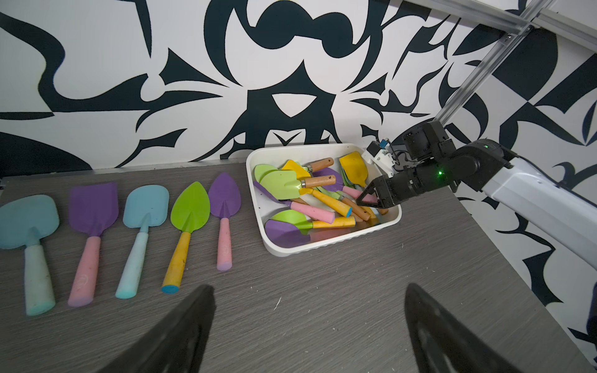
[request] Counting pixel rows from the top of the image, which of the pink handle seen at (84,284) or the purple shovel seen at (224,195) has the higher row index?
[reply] the pink handle
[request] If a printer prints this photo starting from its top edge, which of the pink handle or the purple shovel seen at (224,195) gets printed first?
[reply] the purple shovel
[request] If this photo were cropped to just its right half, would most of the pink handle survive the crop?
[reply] no
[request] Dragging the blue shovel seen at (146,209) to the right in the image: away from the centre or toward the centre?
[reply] toward the centre
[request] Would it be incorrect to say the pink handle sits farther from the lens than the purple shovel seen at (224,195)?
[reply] yes
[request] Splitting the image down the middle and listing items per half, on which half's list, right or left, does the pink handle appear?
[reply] left
